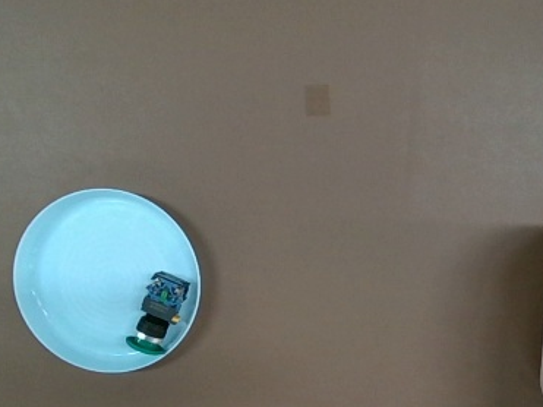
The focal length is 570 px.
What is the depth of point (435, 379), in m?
0.600
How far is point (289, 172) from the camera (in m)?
0.567
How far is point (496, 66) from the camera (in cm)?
55.5
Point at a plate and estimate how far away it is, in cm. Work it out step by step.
Pixel: (88, 256)
Endpoints: (13, 281), (199, 281)
Size in pixels = 199 - 13 = 186 px
True size ≈ 18.4 cm
Distance = focal length · true size / size in pixels = 570 · 18.4 / 186 = 56.4 cm
